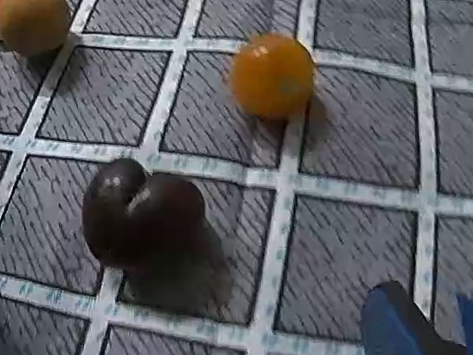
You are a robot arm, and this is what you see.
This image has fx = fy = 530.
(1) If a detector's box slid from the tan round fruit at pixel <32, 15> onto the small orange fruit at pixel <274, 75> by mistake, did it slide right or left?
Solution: Right
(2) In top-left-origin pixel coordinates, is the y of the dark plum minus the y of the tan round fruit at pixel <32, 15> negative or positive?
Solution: Positive
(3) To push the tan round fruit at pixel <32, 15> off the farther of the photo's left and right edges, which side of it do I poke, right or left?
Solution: Left
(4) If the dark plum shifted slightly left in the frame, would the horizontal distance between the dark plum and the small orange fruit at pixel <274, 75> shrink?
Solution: No
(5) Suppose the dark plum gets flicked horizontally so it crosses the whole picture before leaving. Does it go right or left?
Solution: Right
